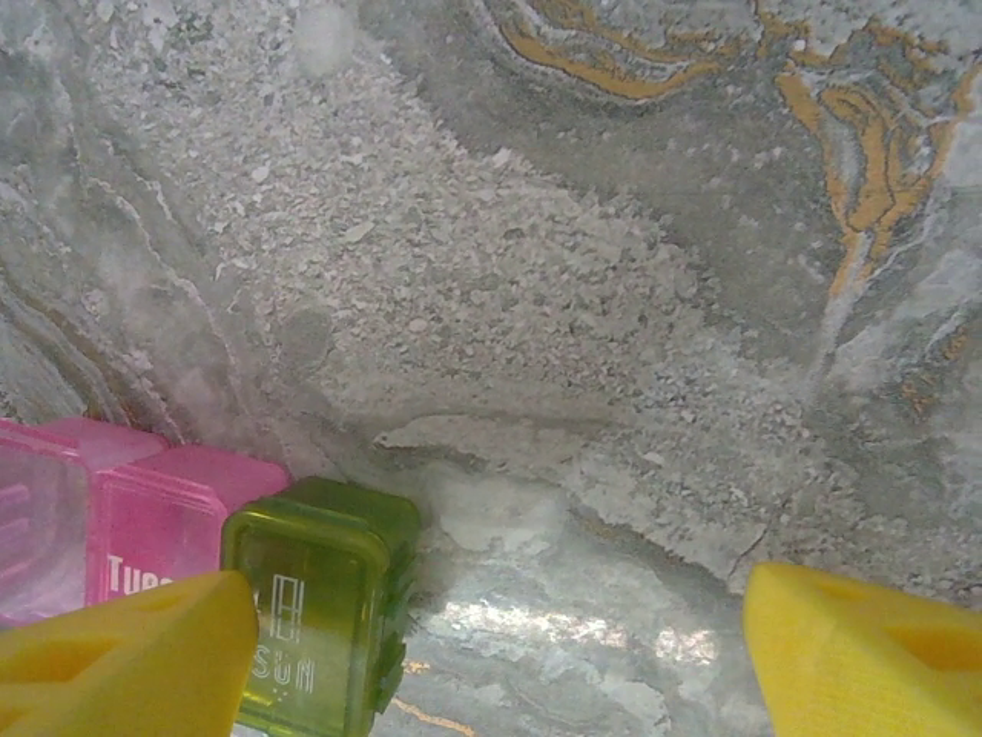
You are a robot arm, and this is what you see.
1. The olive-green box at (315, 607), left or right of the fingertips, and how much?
left: 30 mm
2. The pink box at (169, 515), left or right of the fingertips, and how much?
left: 58 mm
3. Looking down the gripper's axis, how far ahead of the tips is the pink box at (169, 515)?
14 mm
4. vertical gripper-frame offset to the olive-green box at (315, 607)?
down: 4 mm
